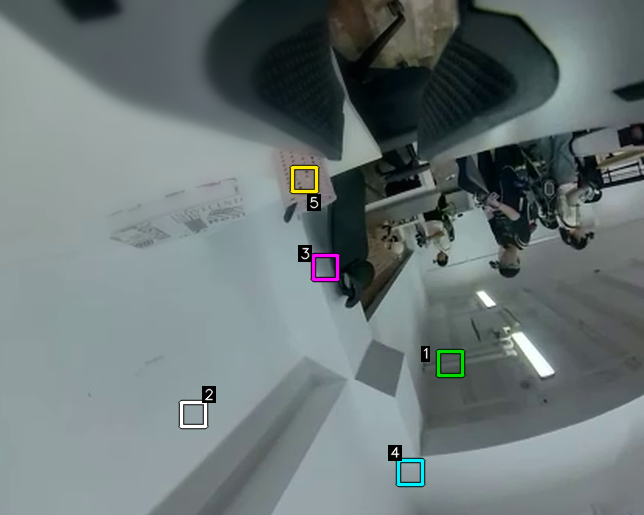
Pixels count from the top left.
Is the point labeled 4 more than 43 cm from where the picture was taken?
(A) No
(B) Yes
(B) Yes
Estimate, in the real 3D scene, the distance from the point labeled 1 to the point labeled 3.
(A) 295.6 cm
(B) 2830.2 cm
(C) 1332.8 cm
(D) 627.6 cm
(A) 295.6 cm
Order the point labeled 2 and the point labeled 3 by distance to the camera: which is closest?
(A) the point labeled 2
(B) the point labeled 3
(A) the point labeled 2
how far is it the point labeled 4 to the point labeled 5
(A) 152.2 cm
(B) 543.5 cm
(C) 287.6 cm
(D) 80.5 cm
(A) 152.2 cm
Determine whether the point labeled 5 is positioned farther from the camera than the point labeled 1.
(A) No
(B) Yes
(A) No
